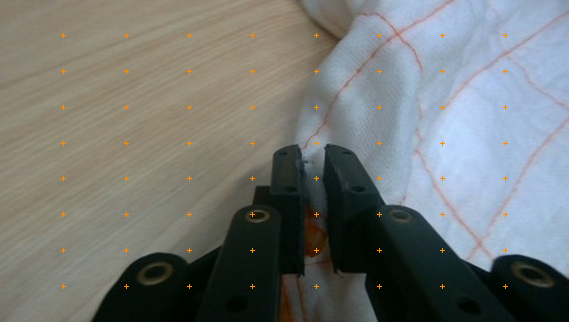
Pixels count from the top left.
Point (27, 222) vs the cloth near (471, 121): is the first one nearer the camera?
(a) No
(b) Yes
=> b
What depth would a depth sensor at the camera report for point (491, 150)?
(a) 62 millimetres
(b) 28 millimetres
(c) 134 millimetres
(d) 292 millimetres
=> c
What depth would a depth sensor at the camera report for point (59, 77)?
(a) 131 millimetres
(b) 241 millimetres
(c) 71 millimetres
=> a
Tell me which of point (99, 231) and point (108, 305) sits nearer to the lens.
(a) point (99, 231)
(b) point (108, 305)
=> b
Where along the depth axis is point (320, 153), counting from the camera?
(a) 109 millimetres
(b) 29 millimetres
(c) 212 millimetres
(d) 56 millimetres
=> a
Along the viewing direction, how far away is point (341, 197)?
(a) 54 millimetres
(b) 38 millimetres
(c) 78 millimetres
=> c
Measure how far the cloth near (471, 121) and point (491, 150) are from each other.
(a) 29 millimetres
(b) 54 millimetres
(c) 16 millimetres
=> c
